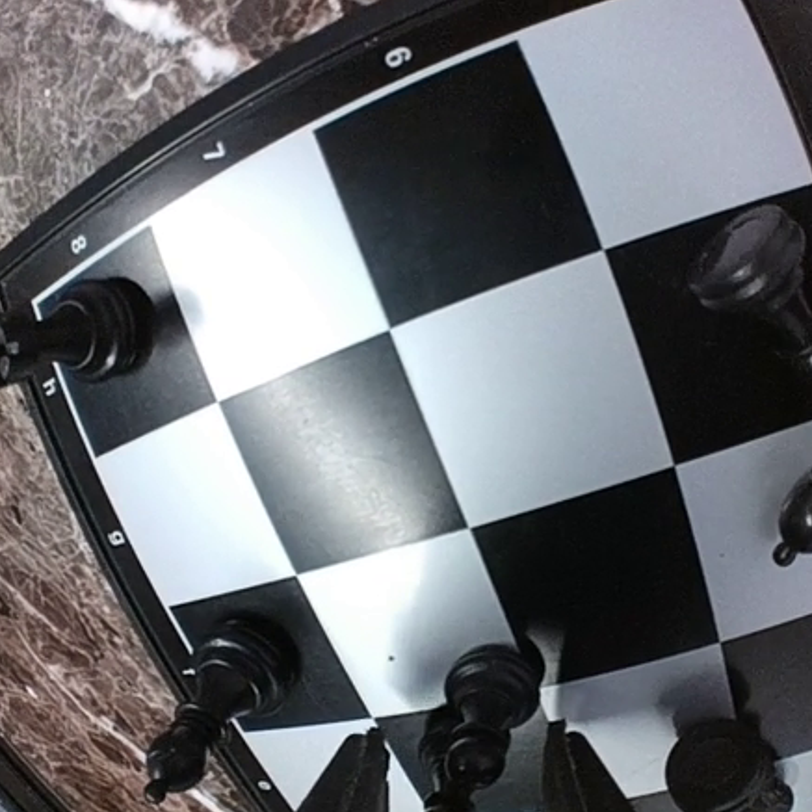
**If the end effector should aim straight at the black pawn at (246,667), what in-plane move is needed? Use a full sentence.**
To line the gripper up with the black pawn at (246,667), it should move 3.8 centimetres to the left and 0.7 centimetres up.

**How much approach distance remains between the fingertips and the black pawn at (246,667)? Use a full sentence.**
Moving straight along its axis, the tool tip reaches the level of the black pawn at (246,667) after 1.3 centimetres.

